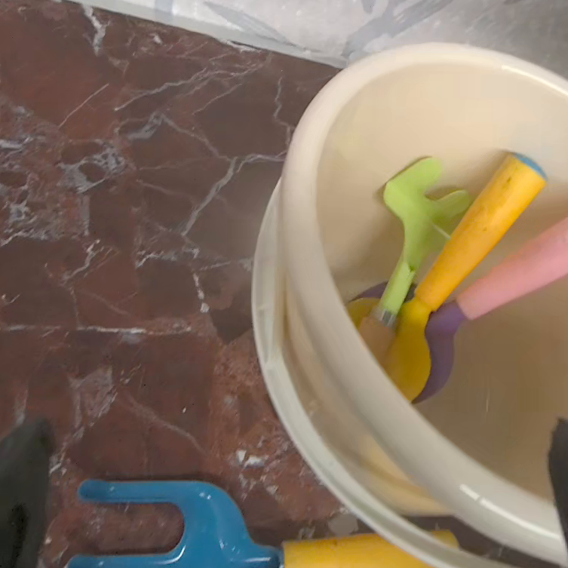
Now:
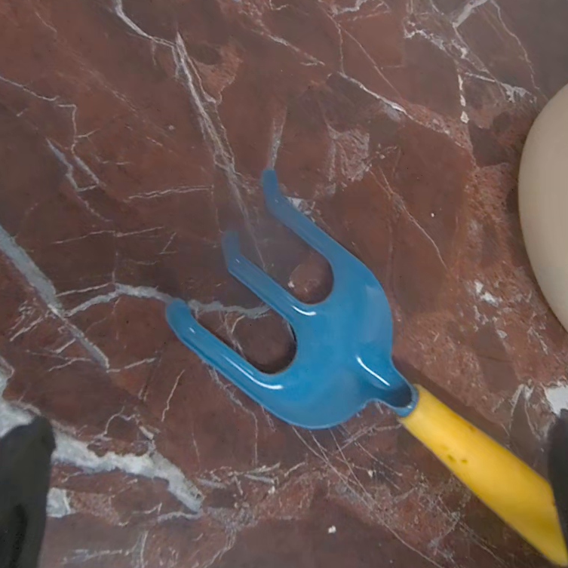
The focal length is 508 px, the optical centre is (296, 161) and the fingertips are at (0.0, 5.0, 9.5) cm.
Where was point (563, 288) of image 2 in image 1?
[297, 428]
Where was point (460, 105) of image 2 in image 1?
[198, 299]
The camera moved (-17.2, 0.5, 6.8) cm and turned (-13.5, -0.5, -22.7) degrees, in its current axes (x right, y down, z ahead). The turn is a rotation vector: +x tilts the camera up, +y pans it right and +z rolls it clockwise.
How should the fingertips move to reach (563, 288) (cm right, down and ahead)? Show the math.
In image 1: (297, 428)
Lens distortion: small
With the camera's turn undone = (297, 428) rotated by (13.5, 0.5, 22.7) degrees = (229, 275)
Shift in x = 229 − 563 = -334 px
Pixels from centre = 229 − 296 = -67 px
Depth = (focal length × move right − pixels from centre × move ahead) ÷ shift = (508 × (-17.2) − (-67) × 6.8) ÷ (-334) = (-8737.6 − (-455.6)) ÷ (-334) = -8282 ÷ (-334) = 24.8 cm
Right of the camera ≈ 13.1 cm
Down from the camera ≈ 5.8 cm
Offset = (right, down, depth) − fingertips = (13.1, 5.8, 24.8) − (0.0, 5.0, 9.5) = (13.1, 0.8, 15.3) cm
If I closed now, would that point be between the fingertips? no
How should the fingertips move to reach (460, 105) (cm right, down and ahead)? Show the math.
In image 1: (198, 299)
Lens distortion: small
With the camera's turn undone = (198, 299) rotated by (13.5, 0.5, 22.7) degrees = (184, 133)
Shift in x = 184 − 460 = -276 px
Pixels from centre = 184 − 296 = -112 px
Depth = (focal length × move right − pixels from centre × move ahead) ÷ shift = (508 × (-17.2) − (-112) × 6.8) ÷ (-276) = (-8737.6 − (-761.6)) ÷ (-276) = -7976 ÷ (-276) = 28.9 cm
Right of the camera ≈ 9.3 cm
Down from the camera ≈ -3.0 cm
Offset = (right, down, depth) − fingertips = (9.3, -3.0, 28.9) − (0.0, 5.0, 9.5) = (9.3, -8.0, 19.4) cm
If I closed now, would that point be between the fingertips? no
